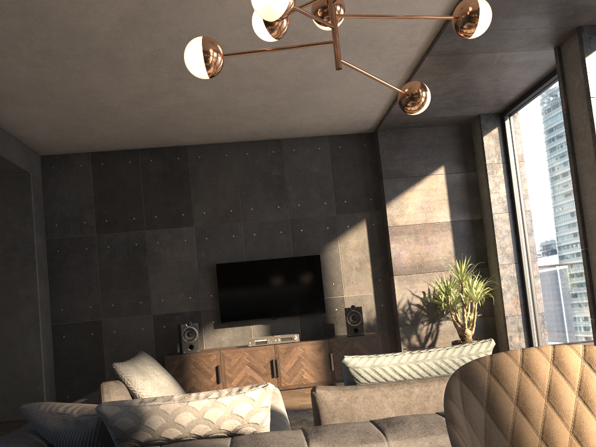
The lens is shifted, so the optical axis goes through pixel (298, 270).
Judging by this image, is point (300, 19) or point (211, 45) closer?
point (211, 45)

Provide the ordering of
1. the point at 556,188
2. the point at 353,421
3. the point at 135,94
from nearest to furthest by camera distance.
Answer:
the point at 353,421
the point at 135,94
the point at 556,188

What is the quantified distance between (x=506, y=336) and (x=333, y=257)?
87.2 inches

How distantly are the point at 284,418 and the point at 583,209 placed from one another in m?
3.24

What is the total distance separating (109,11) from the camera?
3470mm

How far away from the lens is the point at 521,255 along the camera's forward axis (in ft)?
19.5

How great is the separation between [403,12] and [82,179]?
421 cm

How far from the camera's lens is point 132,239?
6.19 meters

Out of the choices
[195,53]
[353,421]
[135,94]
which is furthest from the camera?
[135,94]

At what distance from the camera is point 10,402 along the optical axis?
18.6ft

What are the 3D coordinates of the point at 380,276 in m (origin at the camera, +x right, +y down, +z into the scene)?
(1.03, 0.08, 6.39)

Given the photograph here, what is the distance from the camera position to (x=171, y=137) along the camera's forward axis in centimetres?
602

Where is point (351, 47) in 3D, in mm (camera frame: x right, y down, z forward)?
(444, -1862, 4287)

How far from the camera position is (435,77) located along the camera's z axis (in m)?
4.93

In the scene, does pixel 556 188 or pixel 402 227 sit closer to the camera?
pixel 556 188

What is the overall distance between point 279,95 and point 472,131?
2.69 m

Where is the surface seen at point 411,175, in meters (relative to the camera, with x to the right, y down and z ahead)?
(1.40, -1.17, 6.32)

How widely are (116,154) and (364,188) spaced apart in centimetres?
308

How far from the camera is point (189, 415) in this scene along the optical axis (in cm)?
151

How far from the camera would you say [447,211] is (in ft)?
20.7

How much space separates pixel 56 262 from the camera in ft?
20.0

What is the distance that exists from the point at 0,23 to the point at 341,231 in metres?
4.05

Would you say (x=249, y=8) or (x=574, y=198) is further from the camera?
(x=574, y=198)
